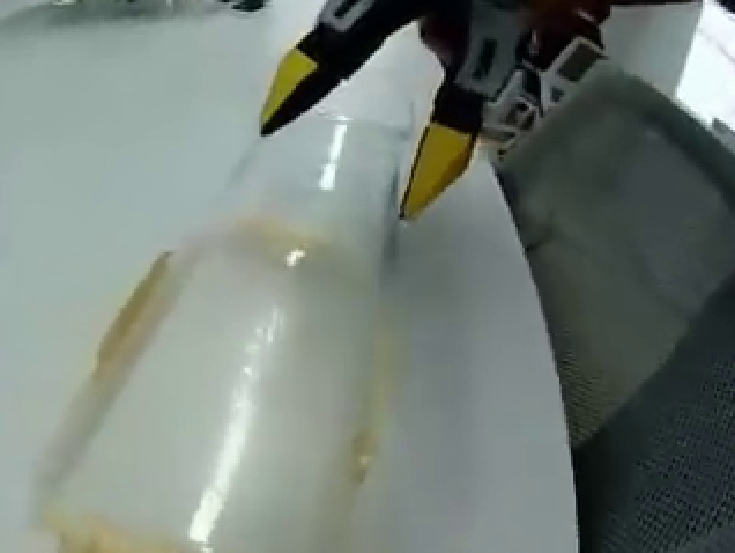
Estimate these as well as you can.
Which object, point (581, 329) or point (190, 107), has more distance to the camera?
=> point (190, 107)
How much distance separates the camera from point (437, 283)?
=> 0.288 m
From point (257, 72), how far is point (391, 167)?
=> 0.232 m
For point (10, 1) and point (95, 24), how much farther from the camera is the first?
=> 0.188 m
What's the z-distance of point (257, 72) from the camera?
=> 0.519 m
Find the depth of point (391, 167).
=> 0.399 m
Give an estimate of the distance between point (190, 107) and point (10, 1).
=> 0.926 m
